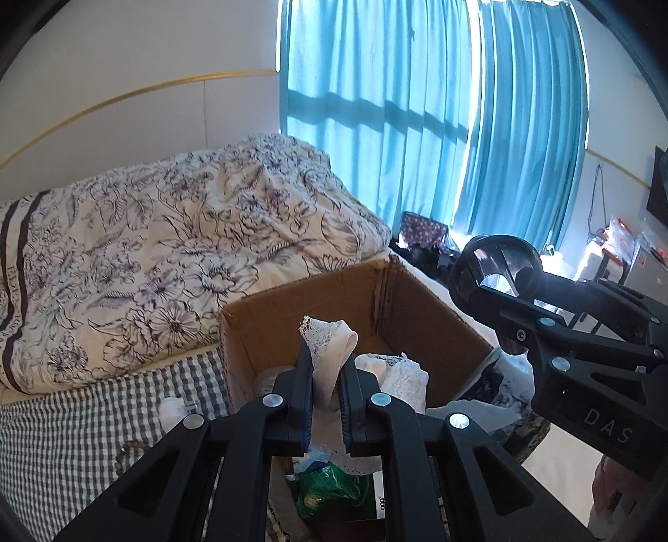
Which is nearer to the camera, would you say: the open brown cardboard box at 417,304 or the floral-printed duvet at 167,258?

the open brown cardboard box

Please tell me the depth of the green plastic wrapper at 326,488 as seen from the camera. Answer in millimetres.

~183 mm

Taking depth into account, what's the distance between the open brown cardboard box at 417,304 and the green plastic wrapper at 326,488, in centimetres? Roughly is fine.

~23 cm

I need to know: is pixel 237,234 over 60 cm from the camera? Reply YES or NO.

NO

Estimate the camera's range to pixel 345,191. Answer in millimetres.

~637 mm

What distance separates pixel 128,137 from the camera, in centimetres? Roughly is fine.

~69 cm

